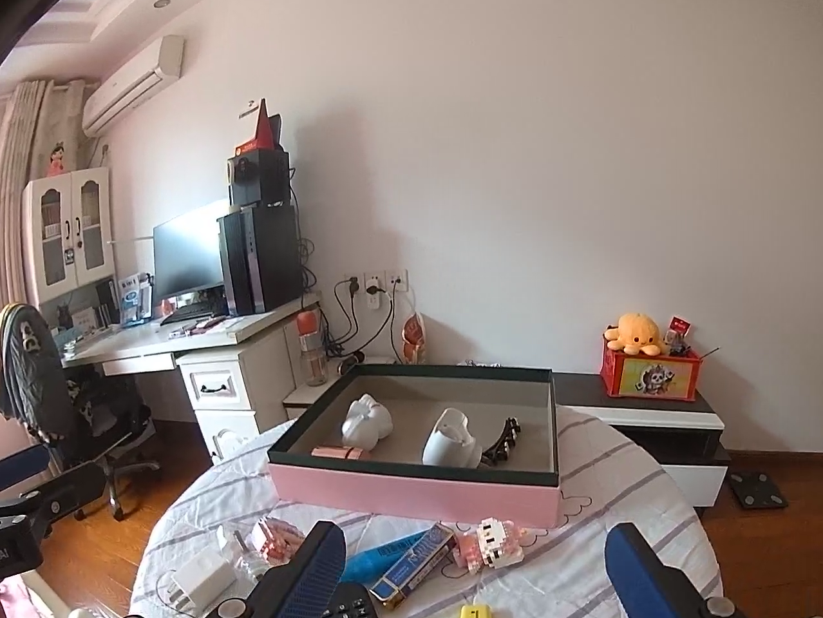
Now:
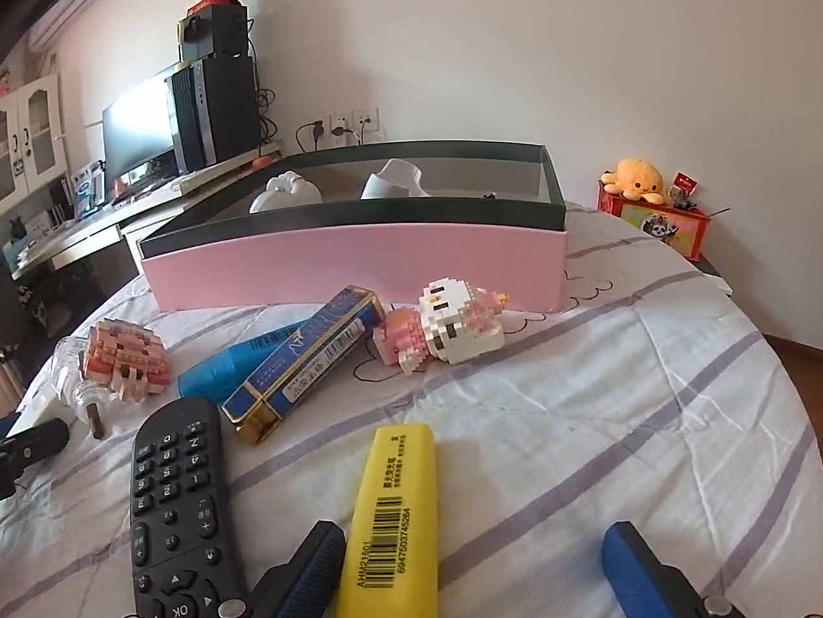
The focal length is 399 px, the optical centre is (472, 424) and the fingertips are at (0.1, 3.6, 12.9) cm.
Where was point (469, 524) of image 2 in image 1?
out of view
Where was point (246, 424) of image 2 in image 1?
[389, 602]
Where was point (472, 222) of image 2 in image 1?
[503, 483]
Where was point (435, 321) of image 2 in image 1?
[488, 549]
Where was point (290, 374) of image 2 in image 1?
[412, 576]
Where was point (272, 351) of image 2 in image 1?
[396, 560]
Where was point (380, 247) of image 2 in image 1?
[447, 492]
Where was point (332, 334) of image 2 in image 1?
[433, 555]
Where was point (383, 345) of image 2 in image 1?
[458, 558]
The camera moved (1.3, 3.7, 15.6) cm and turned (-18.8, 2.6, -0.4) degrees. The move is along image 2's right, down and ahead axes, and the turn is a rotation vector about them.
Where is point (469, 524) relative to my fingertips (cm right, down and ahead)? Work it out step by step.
Same point in image 1: out of view, so can't triangulate
Depth by eye ≈ 11.8 cm
Right of the camera = (x − centre x) × depth ÷ focal length = (469 − 472) × 11.8 ÷ 399 = -0.1 cm
Down from the camera = (y − centre y) × depth ÷ focal length = (524 − 424) × 11.8 ÷ 399 = 3.0 cm
Offset = (right, down, depth) − fingertips = (-0.1, 3.0, 11.8) − (0.1, 3.6, 12.9) = (-0.2, -0.6, -1.1) cm
Between the fingers? yes
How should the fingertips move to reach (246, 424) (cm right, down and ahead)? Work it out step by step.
Same point in image 1: (389, 602)
Lens distortion: too large to triangulate
Depth by eye ≈ 13.6 cm
Right of the camera ≈ -8.7 cm
Down from the camera ≈ 0.0 cm
Offset = (right, down, depth) − fingertips = (-8.7, 0.0, 13.6) − (0.1, 3.6, 12.9) = (-8.8, -3.6, 0.7) cm
Between the fingers? no
